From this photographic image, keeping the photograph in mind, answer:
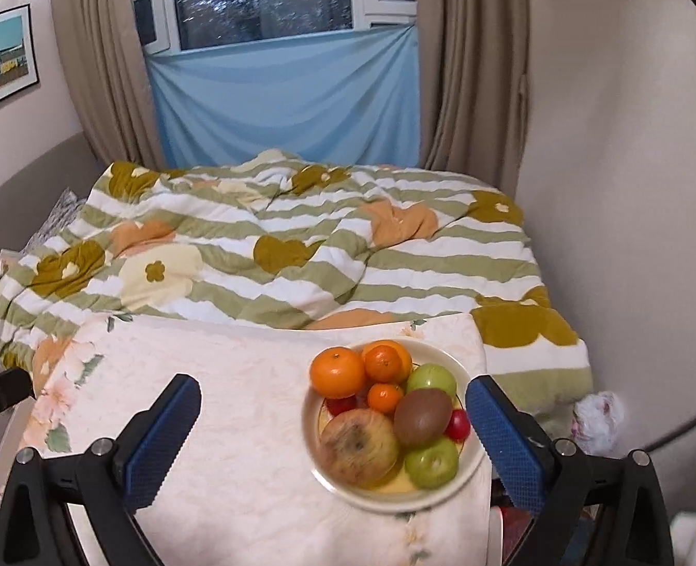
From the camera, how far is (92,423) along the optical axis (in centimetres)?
29.9

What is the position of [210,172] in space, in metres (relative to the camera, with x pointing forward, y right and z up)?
(1.263, -0.605, 0.496)

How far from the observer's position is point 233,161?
1.497 m

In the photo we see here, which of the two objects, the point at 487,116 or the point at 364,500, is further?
the point at 487,116

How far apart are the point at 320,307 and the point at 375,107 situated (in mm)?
1086

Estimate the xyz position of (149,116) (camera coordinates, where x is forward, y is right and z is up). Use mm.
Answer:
(1157, -941, 813)

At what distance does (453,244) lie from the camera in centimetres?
84.7

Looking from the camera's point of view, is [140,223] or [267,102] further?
[267,102]

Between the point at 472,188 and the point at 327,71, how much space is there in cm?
81.6

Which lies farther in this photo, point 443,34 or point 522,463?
point 443,34

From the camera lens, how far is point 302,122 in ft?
4.468

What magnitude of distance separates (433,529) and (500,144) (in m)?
1.400

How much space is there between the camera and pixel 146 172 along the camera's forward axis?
3.225ft

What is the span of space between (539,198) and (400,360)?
1037 millimetres

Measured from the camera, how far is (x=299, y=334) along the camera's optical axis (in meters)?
0.435

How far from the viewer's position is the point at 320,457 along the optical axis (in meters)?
0.272

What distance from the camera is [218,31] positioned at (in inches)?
41.39

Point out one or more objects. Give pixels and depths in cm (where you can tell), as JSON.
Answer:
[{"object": "green-striped flowered quilt", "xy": [309, 246]}, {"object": "brown-spotted apple", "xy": [358, 447], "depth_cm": 24.6}, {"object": "cloth-covered table", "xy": [247, 402], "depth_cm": 34.4}, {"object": "cream plate", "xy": [472, 463], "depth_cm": 25.2}, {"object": "blue cloth", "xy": [284, 100], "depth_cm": 128.9}, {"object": "kiwi", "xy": [422, 416], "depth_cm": 25.1}]
